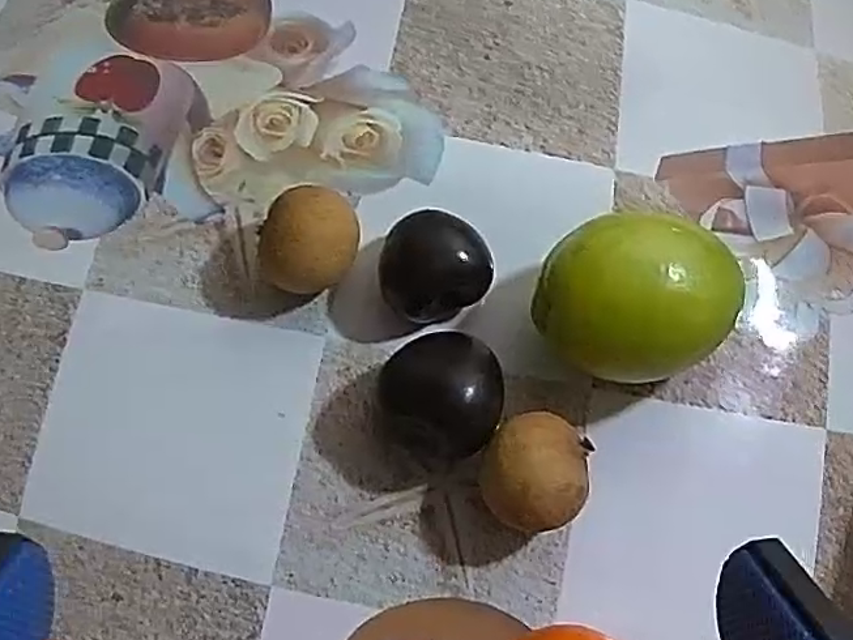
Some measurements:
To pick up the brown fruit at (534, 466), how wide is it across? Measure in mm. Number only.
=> 23
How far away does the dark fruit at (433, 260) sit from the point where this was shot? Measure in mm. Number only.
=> 184
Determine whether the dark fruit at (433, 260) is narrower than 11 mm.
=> No.
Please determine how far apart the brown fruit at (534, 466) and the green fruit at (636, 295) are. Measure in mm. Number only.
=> 42
